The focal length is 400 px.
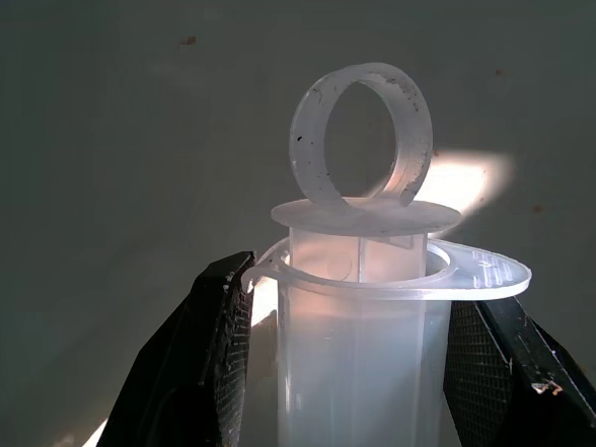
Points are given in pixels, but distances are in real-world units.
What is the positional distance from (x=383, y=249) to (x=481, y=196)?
8.5cm

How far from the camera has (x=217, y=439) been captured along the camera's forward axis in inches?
2.52

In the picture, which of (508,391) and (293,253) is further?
(293,253)

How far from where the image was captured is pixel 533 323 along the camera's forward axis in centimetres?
6.9

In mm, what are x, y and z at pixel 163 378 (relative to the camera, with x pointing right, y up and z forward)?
(-21, -25, 63)

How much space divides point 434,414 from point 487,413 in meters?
0.020

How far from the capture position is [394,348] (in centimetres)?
7.4

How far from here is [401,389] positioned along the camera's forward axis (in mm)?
76

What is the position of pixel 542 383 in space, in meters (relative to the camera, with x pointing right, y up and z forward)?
(0.038, -0.025, 0.059)

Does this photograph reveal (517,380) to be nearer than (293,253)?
Yes

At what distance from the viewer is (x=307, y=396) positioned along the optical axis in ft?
0.261

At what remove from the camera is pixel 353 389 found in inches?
2.97

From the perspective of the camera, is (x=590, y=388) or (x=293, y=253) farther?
(x=293, y=253)

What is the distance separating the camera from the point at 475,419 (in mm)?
69

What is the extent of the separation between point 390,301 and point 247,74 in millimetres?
96

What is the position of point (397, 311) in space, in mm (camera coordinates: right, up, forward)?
(19, -16, 73)

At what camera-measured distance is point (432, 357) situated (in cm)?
7.7

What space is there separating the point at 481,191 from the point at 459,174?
0.012 m

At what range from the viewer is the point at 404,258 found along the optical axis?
0.255ft

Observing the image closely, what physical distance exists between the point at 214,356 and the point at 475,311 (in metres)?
0.047
